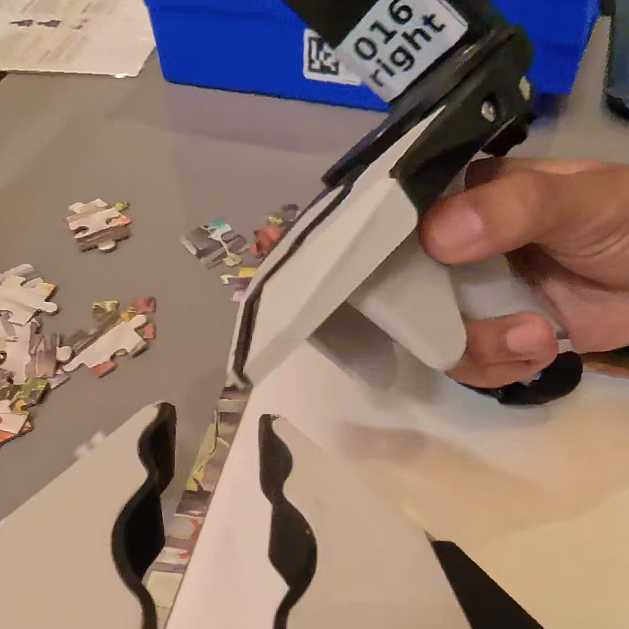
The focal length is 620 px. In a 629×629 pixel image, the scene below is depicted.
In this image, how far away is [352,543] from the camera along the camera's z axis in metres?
0.09

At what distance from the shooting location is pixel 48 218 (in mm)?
396

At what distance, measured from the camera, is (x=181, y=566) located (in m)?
0.22

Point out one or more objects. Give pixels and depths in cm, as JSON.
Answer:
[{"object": "grey worktop", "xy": [50, 143], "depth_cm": 46.2}, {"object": "puzzle tray", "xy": [526, 539], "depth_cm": 24.1}]

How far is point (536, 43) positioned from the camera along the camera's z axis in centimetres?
44.3

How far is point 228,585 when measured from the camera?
0.22 metres

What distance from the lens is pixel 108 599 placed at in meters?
0.07

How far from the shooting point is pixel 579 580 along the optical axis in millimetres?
230
